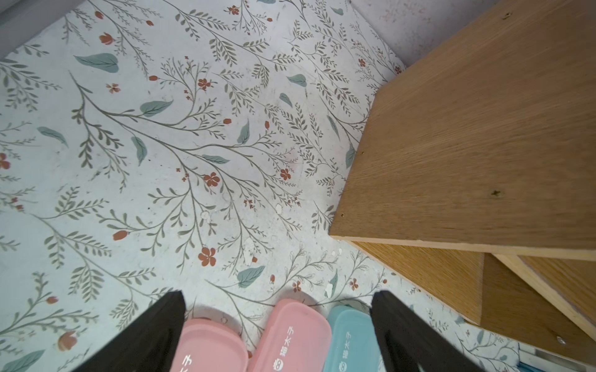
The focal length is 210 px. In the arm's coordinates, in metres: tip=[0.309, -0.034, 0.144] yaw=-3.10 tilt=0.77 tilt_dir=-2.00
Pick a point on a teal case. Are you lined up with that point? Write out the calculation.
Teal case: at (354, 352)
Going straight down, the gripper lands at: (231, 260)
Gap right in the picture ≈ 0.140 m
Gap up in the picture ≈ -0.098 m
Picture right, in the arm's axes = (cos(yaw), sin(yaw)) = (cos(-3.10), sin(-3.10)) = (-0.999, -0.042)
Picture up, in the arm's axes = (-sin(yaw), cos(yaw)) = (0.042, -0.999)
Move = gap right · picture right + gap up · picture up = 0.140 · (-0.999, -0.042) + (-0.098) · (0.042, -0.999) = (-0.144, 0.092) m
New position = tip + move = (0.309, -0.034) + (-0.144, 0.092) = (0.165, 0.058) m
Distance to move = √((-0.144)² + 0.092²) = 0.171 m
Lined up (within 0.02 m)? 0.171 ≥ 0.02, so no
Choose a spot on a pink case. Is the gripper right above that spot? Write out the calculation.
Pink case: at (295, 343)
Going straight down, the gripper lands at: (231, 260)
Gap right in the picture ≈ 0.065 m
Gap up in the picture ≈ -0.076 m
Picture right, in the arm's axes = (cos(yaw), sin(yaw)) = (cos(-3.10), sin(-3.10)) = (-0.999, -0.042)
Picture up, in the arm's axes = (-sin(yaw), cos(yaw)) = (0.042, -0.999)
Move = gap right · picture right + gap up · picture up = 0.065 · (-0.999, -0.042) + (-0.076) · (0.042, -0.999) = (-0.068, 0.073) m
New position = tip + move = (0.309, -0.034) + (-0.068, 0.073) = (0.241, 0.039) m
Distance to move = √((-0.068)² + 0.073²) = 0.100 m
Lined up (within 0.02 m)? 0.100 ≥ 0.02, so no
